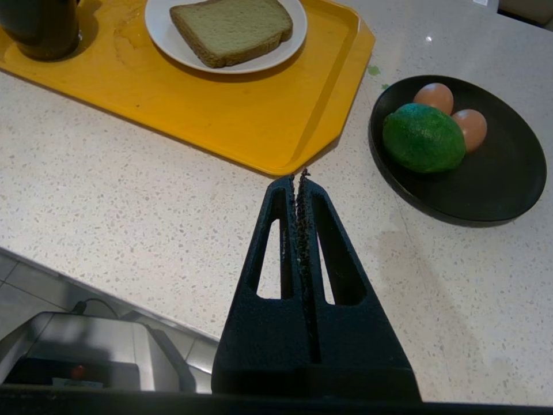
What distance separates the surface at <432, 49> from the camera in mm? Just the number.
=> 514
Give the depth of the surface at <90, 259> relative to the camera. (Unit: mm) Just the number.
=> 320
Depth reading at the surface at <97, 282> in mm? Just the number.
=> 312
